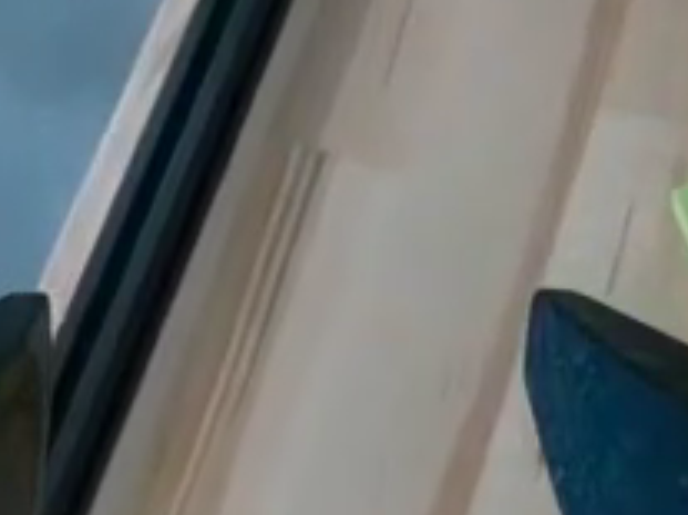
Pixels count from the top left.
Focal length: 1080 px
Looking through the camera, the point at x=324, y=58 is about 32.4 cm away.
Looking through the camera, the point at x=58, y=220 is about 141.3 cm away.
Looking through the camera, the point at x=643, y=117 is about 29.1 cm away.
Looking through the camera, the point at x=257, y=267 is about 30.8 cm away.
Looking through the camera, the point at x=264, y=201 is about 31.4 cm away.
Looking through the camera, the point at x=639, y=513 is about 9.1 cm away.
